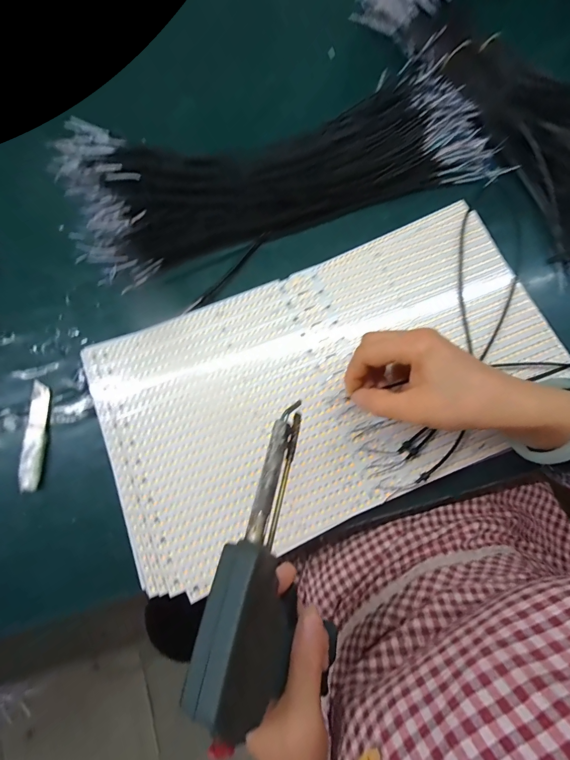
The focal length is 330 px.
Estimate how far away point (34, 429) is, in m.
0.33
